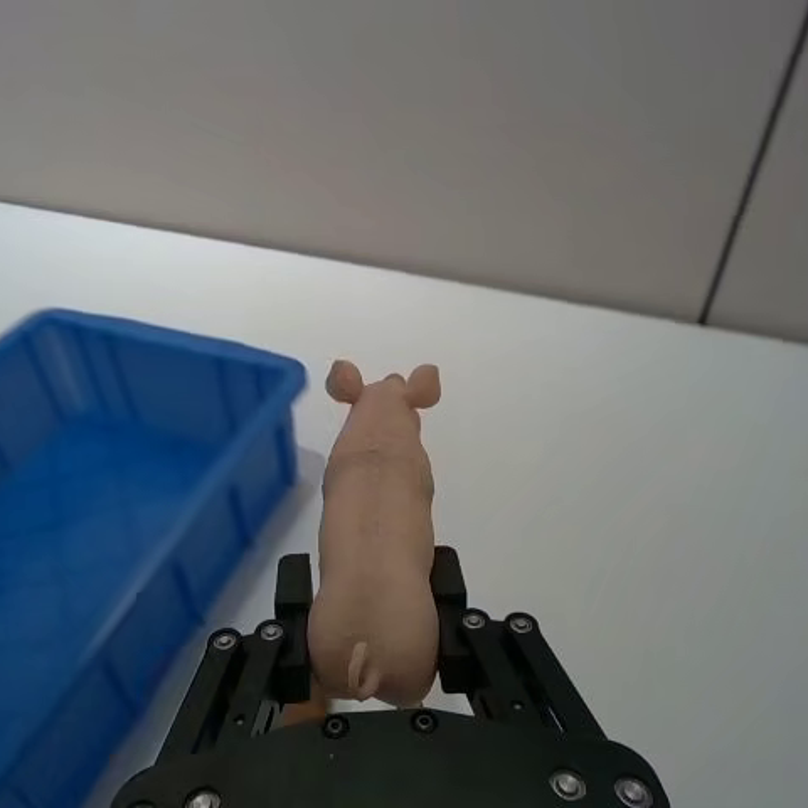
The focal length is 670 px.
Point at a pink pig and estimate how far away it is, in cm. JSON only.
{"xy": [372, 630], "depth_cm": 14.3}
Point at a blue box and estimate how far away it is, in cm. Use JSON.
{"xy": [36, 531], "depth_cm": 35.2}
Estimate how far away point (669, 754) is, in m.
0.255
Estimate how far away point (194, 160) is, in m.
0.588
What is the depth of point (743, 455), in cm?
38.0
